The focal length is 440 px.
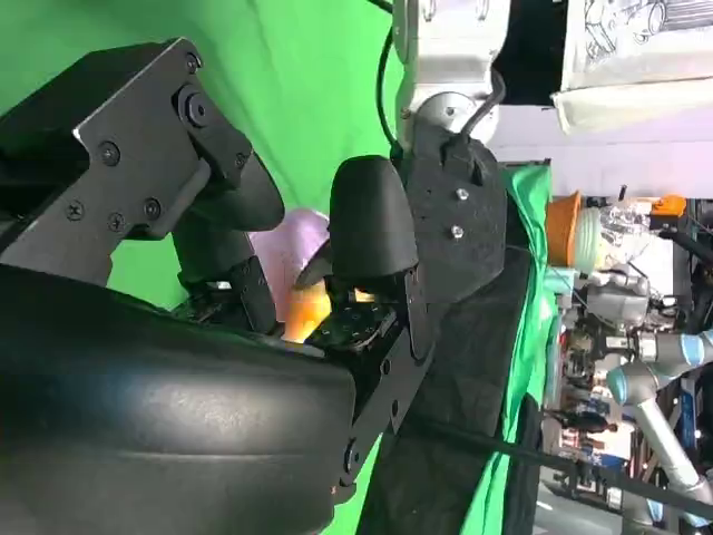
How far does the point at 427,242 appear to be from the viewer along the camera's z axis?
0.205 meters

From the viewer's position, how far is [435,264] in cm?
20.6

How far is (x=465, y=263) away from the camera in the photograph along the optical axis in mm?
209
